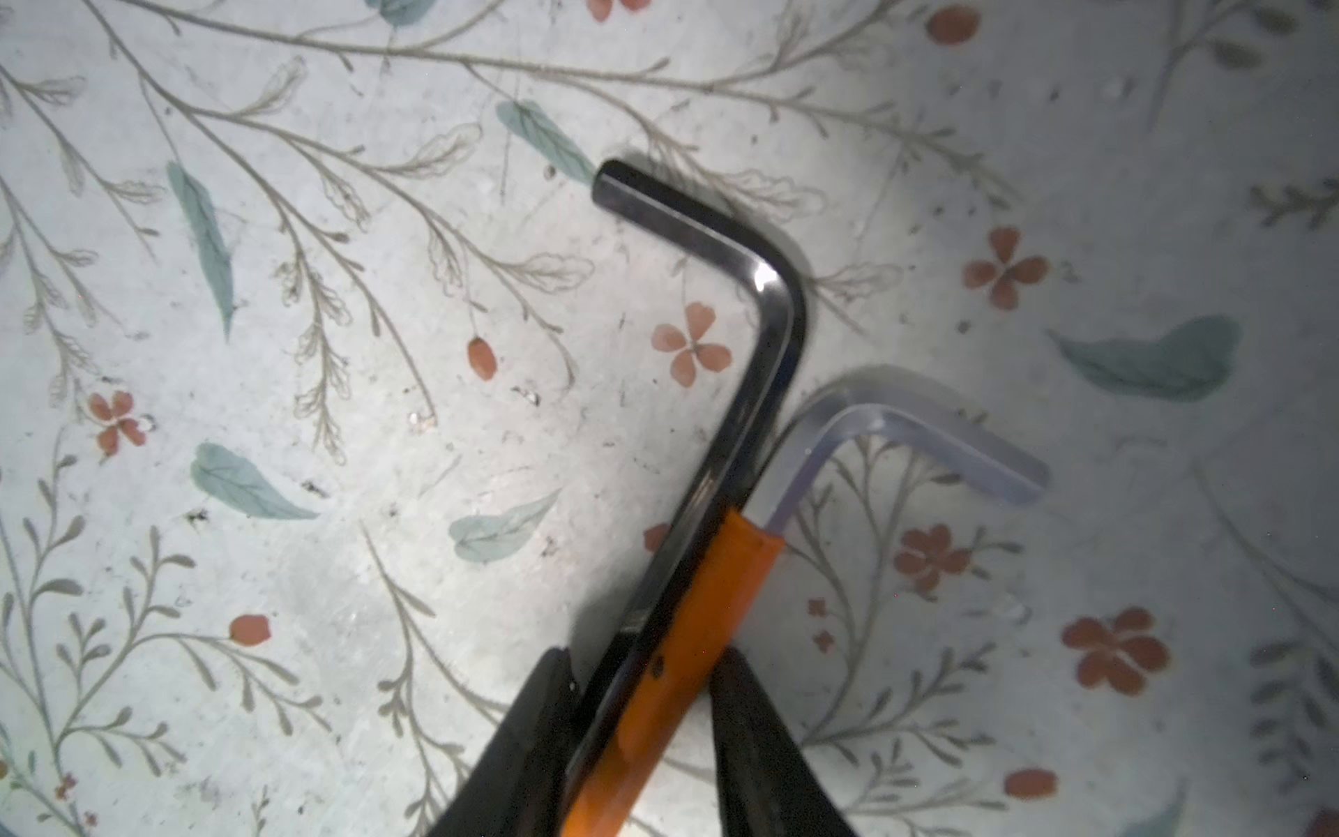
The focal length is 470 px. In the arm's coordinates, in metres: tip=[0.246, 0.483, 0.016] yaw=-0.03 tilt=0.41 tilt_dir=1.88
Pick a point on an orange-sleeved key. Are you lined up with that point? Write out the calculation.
Orange-sleeved key: at (696, 623)
Where the gripper would land: (640, 675)
Gap right in the image ≈ 0.011 m
Gap up in the image ≈ 0.013 m
Image right, in the arm's axes = (cos(yaw), sin(yaw)) = (cos(-0.03), sin(-0.03)) = (1.000, -0.030)
Image up, in the arm's axes = (-sin(yaw), cos(yaw)) = (0.030, 1.000)
Move = gap right × image right + gap up × image up = 0.011 × (1.000, -0.030) + 0.013 × (0.030, 1.000) = (0.011, 0.013) m
Goal = tip + move = (0.246, 0.483) + (0.011, 0.013) = (0.257, 0.496) m
Distance to move = √(0.011² + 0.013²) = 0.017 m
Lined up (within 0.02 m)? 0.017 < 0.02, so yes
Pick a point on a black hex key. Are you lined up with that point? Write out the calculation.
Black hex key: at (768, 326)
Where the gripper would land: (640, 675)
Gap right in the image ≈ 0.023 m
Gap up in the image ≈ 0.065 m
Image right, in the arm's axes = (cos(yaw), sin(yaw)) = (cos(-0.03), sin(-0.03)) = (1.000, -0.030)
Image up, in the arm's axes = (-sin(yaw), cos(yaw)) = (0.030, 1.000)
Move = gap right × image right + gap up × image up = 0.023 × (1.000, -0.030) + 0.065 × (0.030, 1.000) = (0.025, 0.064) m
Goal = tip + move = (0.246, 0.483) + (0.025, 0.064) = (0.271, 0.547) m
Distance to move = √(0.025² + 0.064²) = 0.069 m
Lined up (within 0.02 m)? 0.069 ≥ 0.02, so no
